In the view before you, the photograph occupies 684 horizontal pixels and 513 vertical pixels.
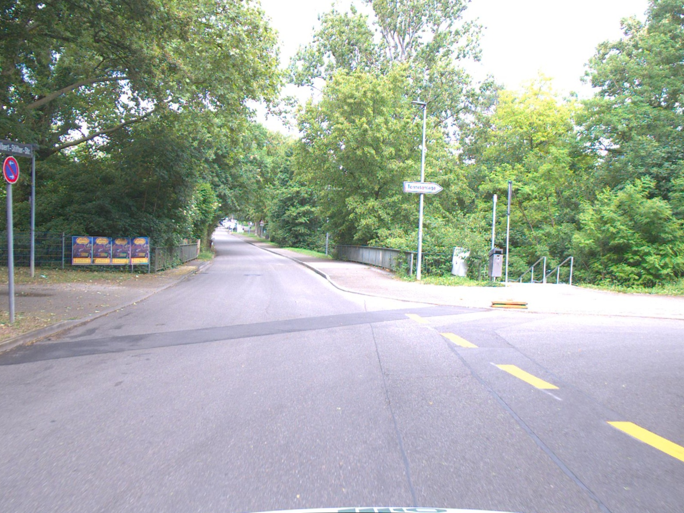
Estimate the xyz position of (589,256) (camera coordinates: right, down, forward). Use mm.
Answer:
(10622, -14, 29421)

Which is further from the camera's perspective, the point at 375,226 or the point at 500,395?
the point at 375,226

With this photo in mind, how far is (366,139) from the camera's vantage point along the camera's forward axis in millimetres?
38852

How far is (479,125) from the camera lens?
2412 inches

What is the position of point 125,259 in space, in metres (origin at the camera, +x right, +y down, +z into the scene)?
(-8.41, 0.11, 26.96)

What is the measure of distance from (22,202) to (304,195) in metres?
50.9

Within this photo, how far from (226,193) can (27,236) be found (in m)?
29.5

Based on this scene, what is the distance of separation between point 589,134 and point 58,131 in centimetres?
2548

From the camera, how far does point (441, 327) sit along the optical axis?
12684 mm

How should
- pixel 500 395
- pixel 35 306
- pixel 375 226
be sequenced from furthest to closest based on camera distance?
pixel 375 226 → pixel 35 306 → pixel 500 395

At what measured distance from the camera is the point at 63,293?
707 inches

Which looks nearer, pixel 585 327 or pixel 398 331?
pixel 398 331

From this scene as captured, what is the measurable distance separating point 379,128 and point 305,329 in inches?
1080

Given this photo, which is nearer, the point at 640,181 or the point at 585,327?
the point at 585,327

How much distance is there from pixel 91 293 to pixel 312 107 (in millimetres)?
25952

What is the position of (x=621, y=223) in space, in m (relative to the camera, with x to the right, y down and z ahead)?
(10.73, -1.21, 26.27)

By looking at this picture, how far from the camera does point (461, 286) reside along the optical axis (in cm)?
2121

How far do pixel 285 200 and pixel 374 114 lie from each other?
39.0 metres

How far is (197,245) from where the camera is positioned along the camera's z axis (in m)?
45.0

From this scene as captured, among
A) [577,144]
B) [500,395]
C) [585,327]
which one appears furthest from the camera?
[577,144]

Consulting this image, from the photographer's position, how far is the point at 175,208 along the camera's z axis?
28.9 meters

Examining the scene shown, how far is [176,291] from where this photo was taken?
20.0 metres

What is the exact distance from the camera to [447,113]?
50.1 meters
